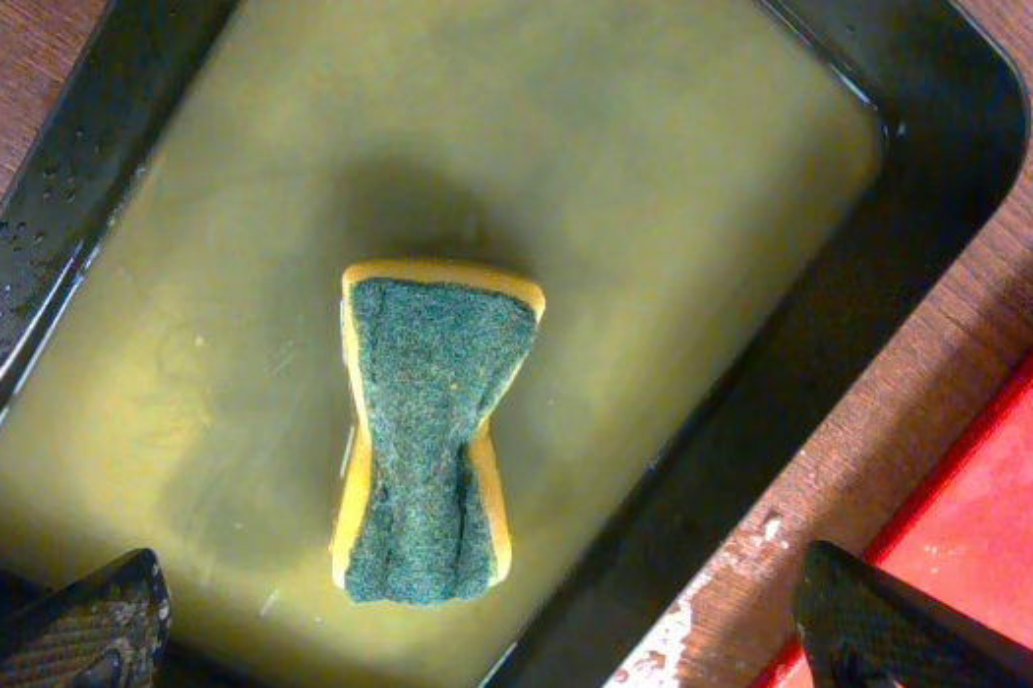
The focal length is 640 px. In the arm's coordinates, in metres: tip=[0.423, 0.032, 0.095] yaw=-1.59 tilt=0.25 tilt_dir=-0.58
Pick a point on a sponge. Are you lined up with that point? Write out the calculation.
Sponge: at (437, 315)
Going straight down, the gripper lands at: (444, 413)
Error right in the image ≈ -0.001 m
Error up in the image ≈ 0.026 m
Image right, in the arm's axes = (cos(yaw), sin(yaw)) = (cos(-1.59), sin(-1.59)) = (-0.019, -1.000)
Image up, in the arm's axes = (-sin(yaw), cos(yaw)) = (1.000, -0.019)
Move = error right × image right + error up × image up = -0.001 × (-0.019, -1.000) + 0.026 × (1.000, -0.019) = (0.026, 0.001) m
Target = tip + move = (0.423, 0.032) + (0.026, 0.001) = (0.449, 0.033) m
Distance to move = √(0.026² + 0.001²) = 0.026 m
Lined up (within 0.02 m)? 0.026 ≥ 0.02, so no
